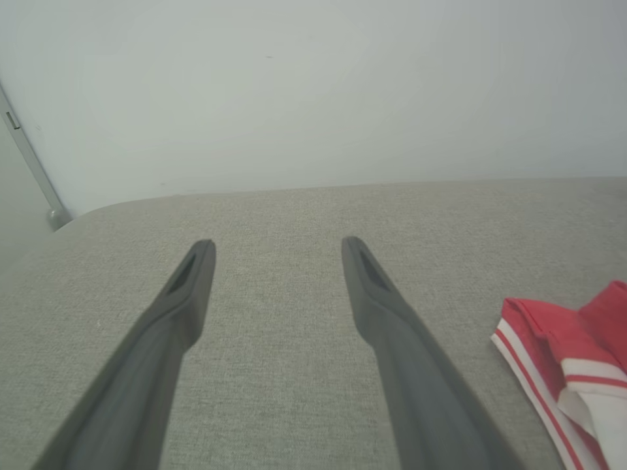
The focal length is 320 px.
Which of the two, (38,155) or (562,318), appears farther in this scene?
(38,155)

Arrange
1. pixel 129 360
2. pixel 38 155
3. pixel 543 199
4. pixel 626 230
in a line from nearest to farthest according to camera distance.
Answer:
pixel 129 360, pixel 626 230, pixel 543 199, pixel 38 155

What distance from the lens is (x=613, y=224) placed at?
322 millimetres

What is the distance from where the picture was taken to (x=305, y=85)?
0.564 metres

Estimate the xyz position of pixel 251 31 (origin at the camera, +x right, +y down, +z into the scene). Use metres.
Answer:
(-0.105, -0.345, 0.519)

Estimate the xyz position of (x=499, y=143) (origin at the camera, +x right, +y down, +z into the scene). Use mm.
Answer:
(347, -172, 605)

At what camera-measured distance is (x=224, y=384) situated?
20.5cm

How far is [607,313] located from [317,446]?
170mm

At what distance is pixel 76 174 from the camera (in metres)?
0.691

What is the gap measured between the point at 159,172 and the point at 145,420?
71.1 centimetres

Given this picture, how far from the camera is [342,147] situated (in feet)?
2.048

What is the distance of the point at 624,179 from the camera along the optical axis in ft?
1.376

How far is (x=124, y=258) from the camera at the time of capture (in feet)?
1.087

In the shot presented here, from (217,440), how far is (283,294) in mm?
115

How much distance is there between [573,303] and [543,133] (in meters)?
0.481

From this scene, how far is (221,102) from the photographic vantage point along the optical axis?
0.586 m

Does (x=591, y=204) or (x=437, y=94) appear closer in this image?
(x=591, y=204)

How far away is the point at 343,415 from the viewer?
7.41 inches

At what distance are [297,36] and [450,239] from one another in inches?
16.79

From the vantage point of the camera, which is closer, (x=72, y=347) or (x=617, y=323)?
(x=617, y=323)

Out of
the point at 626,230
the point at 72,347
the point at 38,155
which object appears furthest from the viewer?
the point at 38,155

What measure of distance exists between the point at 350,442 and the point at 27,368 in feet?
0.788

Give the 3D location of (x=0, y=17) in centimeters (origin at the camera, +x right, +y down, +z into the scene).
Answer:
(-57.8, -40.3, 50.9)
